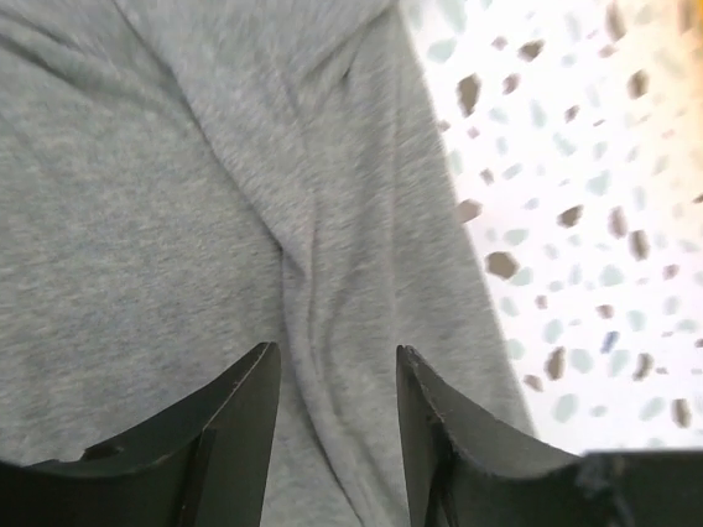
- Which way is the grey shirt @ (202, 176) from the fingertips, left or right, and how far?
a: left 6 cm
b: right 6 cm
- a
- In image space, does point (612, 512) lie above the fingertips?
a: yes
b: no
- b
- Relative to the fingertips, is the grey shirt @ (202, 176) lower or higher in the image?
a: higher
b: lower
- a
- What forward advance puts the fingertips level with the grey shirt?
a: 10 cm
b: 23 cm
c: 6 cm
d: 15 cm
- a
